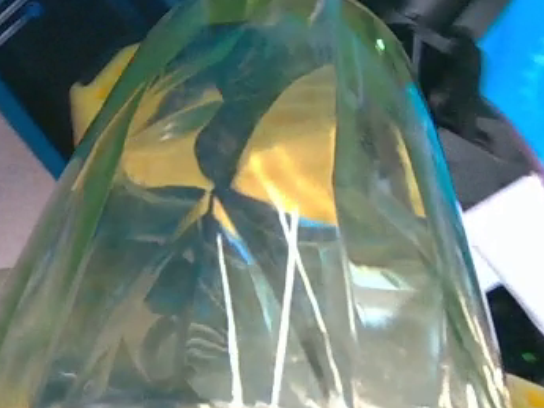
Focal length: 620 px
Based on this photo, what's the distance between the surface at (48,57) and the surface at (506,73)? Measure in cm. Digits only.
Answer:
53.6
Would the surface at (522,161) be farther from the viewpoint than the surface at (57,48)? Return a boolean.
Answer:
false
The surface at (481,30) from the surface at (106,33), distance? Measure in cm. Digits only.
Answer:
53.0
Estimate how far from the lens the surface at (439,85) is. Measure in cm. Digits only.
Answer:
30.0
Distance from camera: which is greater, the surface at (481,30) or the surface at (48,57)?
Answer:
surface at (48,57)
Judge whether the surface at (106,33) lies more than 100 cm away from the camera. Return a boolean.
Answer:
false
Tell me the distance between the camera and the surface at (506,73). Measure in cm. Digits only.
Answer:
70.1
